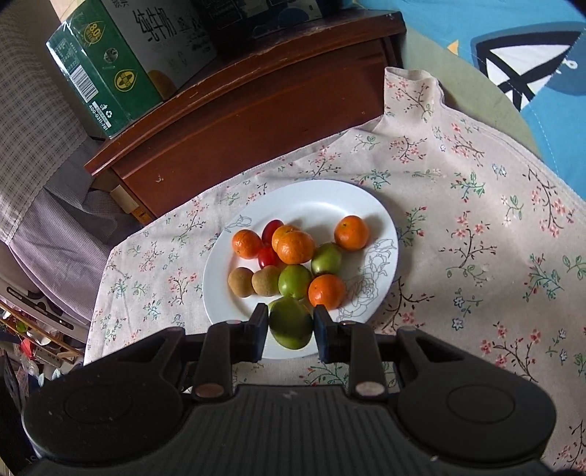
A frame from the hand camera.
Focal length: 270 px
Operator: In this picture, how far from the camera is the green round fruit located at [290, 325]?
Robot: ~129 mm
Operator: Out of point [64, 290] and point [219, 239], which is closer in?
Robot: point [219, 239]
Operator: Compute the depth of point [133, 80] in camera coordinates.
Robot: ~247 mm
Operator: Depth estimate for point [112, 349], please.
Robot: ~300 mm
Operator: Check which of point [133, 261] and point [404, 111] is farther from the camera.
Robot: point [133, 261]
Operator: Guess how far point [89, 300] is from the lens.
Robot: ~564 mm
